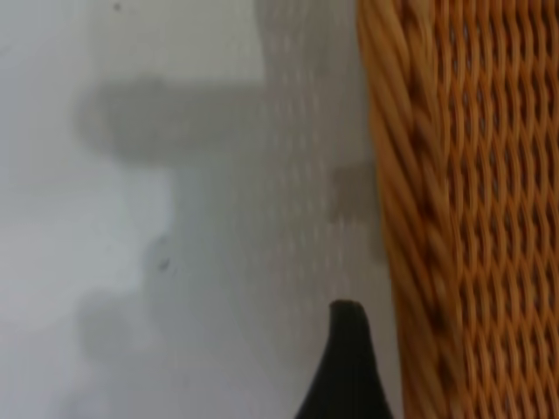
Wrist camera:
Depth of point 87,120 from the viewer, in mm? Return JSON. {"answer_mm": 210}
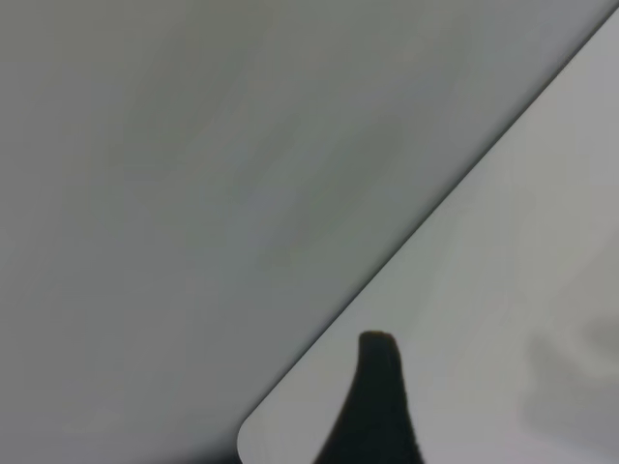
Depth of point 437,16 from the viewer, in mm? Return JSON. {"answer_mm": 343}
